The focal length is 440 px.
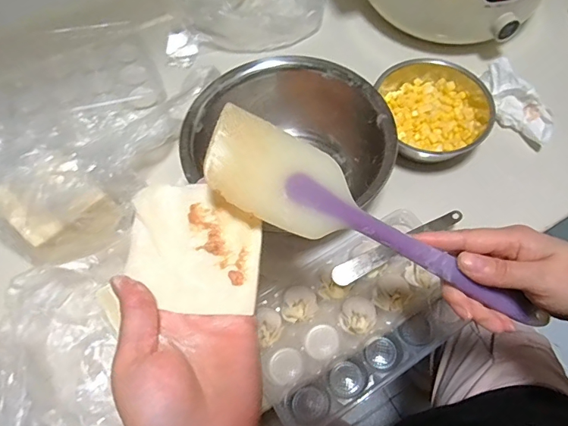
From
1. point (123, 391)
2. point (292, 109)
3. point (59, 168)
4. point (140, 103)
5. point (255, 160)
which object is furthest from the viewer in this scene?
point (140, 103)

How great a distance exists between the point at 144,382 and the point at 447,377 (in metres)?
0.50

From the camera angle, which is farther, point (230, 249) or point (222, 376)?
point (230, 249)

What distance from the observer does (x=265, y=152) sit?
260mm

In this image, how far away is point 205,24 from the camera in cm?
61.1

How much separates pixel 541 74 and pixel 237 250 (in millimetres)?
566

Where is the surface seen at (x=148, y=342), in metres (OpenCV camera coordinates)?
(-0.068, 0.067, 0.237)

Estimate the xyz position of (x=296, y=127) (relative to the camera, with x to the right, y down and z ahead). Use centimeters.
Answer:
(2.0, -10.2, 55.1)

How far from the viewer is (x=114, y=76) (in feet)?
2.05

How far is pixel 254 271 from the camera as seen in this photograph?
0.27m

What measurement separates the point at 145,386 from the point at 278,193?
121 millimetres

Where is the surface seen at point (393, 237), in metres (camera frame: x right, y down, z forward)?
(0.072, 0.016, 0.276)

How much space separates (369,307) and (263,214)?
218mm

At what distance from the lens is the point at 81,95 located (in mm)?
615

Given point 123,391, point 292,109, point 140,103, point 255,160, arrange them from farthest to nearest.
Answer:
point 140,103 > point 292,109 > point 255,160 > point 123,391

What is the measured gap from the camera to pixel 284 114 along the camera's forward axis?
21.35 inches

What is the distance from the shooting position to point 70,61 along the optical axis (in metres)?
0.62

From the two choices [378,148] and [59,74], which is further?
[59,74]

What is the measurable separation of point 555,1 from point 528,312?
539 mm

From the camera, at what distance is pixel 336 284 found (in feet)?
1.46

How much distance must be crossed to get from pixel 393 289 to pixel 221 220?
9.06 inches

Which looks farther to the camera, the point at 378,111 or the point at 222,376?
the point at 378,111

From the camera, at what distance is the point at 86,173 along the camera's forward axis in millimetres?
456
